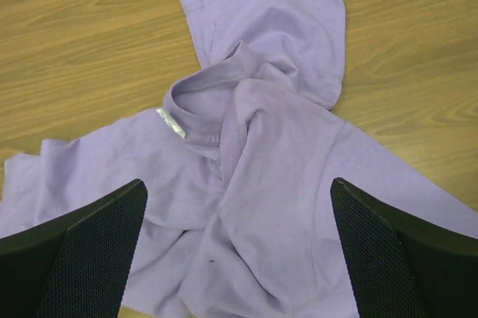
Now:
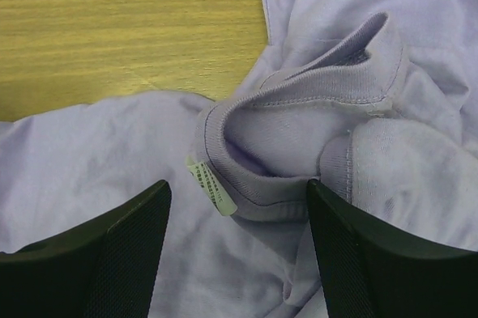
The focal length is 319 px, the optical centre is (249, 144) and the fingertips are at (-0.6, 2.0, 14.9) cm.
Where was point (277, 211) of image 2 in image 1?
[208, 138]
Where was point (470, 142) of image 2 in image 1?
[305, 94]
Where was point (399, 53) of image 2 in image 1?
[252, 57]
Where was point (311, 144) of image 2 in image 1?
[221, 105]
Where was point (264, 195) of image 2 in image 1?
[198, 125]
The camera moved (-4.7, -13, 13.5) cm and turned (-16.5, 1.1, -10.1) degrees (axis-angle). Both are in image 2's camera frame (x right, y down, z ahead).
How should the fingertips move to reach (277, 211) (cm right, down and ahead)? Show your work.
Same point in image 1: (208, 138)
Lens distortion: small
Corrected for the turn = (208, 138) rotated by (16.5, -1.1, 10.1) degrees = (210, 35)
Disparity in y = 35 − 211 = -176 px
Pixels from centre = 35 − 144 = -109 px
Depth = (focal length × move down − pixels from centre × move ahead) ÷ disparity = (319 × (-13) − (-109) × 13.5) ÷ (-176) = (-4147 − (-1471.5)) ÷ (-176) = -2675.5 ÷ (-176) = 15.2 cm
Right of the camera = (x − centre x) × depth ÷ focal length = (277 − 249) × 15.2 ÷ 319 = 1.3 cm
Down from the camera = (y − centre y) × depth ÷ focal length = (211 − 144) × 15.2 ÷ 319 = 3.2 cm
From the fingertips = (right, down, depth) − fingertips = (1.3, 3.2, 15.2) − (-0.6, 2.0, 14.9) = (1.9, 1.2, 0.3) cm
If I closed now, would that point be between the fingertips? maybe
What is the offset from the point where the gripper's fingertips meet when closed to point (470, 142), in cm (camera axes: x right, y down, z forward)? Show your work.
Same point in image 1: (305, 94)
Lens distortion: small
Corrected for the turn = (305, 94) rotated by (16.5, -1.1, 10.1) degrees = (320, 5)
Disparity in x = 320 − 470 = -150 px
Pixels from centre = 320 − 249 = 71 px
Depth = (focal length × move right − pixels from centre × move ahead) ÷ disparity = (319 × (-4.7) − 71 × 13.5) ÷ (-150) = (-1499.3 − 958.5) ÷ (-150) = -2457.8 ÷ (-150) = 16.4 cm
Right of the camera ≈ 11.5 cm
Down from the camera ≈ -0.2 cm
From the fingertips = (right, down, depth) − fingertips = (11.5, -0.2, 16.4) − (-0.6, 2.0, 14.9) = (12.1, -2.2, 1.5) cm
If I closed now, would that point be between the fingertips? no
